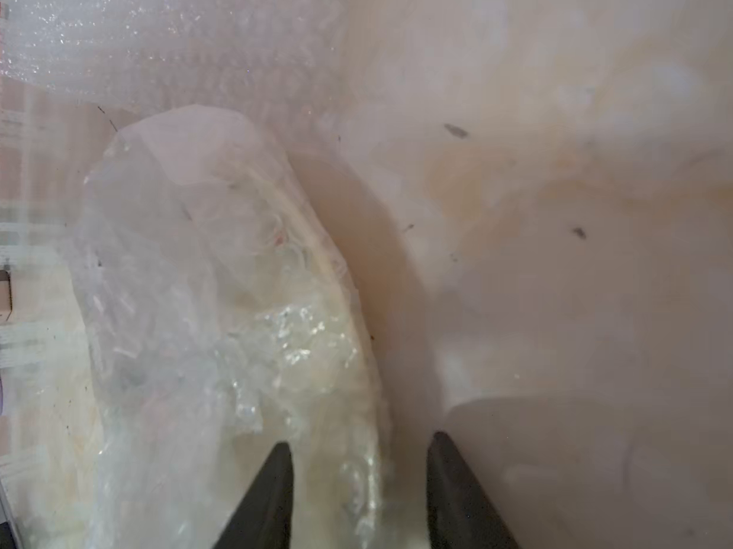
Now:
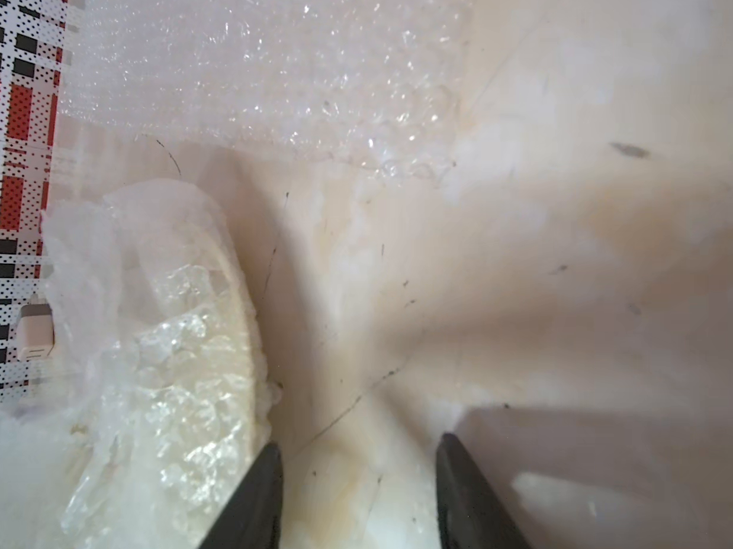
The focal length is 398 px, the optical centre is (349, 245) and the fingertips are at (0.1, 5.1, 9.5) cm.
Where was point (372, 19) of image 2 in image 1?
[274, 2]
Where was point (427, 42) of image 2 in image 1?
[317, 27]
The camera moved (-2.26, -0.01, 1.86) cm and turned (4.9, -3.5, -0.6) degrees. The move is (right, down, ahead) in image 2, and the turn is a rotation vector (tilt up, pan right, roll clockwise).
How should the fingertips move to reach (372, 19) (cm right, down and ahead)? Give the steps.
Same point in image 1: (274, 2)
Lens distortion: small
Without the rotation = (274, 2) rotated by (-4.9, 3.5, 0.6) degrees = (304, 48)
Parallax in x = 304 − 372 = -68 px
Pixels from centre = 304 − 349 = -45 px
Depth = (focal length × move right − pixels from centre × move ahead) ÷ parallax = (398 × (-2.26) − (-45) × 1.86) ÷ (-68) = (-899.48 − (-83.7)) ÷ (-68) = -815.78 ÷ (-68) = 12.0 cm
Right of the camera ≈ 0.7 cm
Down from the camera ≈ -6.4 cm
Offset = (right, down, depth) − fingertips = (0.7, -6.4, 12.0) − (0.1, 5.1, 9.5) = (0.6, -11.5, 2.5) cm
If I closed now, would that point be between the fingertips? no
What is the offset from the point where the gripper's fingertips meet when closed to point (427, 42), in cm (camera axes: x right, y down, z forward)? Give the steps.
Same point in image 1: (317, 27)
Lens distortion: small
Without the rotation = (317, 27) rotated by (-4.9, 3.5, 0.6) degrees = (344, 70)
Parallax in x = 344 − 427 = -83 px
Pixels from centre = 344 − 349 = -5 px
Depth = (focal length × move right − pixels from centre × move ahead) ÷ parallax = (398 × (-2.26) − (-5) × 1.86) ÷ (-83) = (-899.48 − (-9.3)) ÷ (-83) = -890.18 ÷ (-83) = 10.7 cm
Right of the camera ≈ 2.1 cm
Down from the camera ≈ -5.1 cm
Offset = (right, down, depth) − fingertips = (2.1, -5.1, 10.7) − (0.1, 5.1, 9.5) = (2.0, -10.2, 1.2) cm
If I closed now, would that point be between the fingertips? no
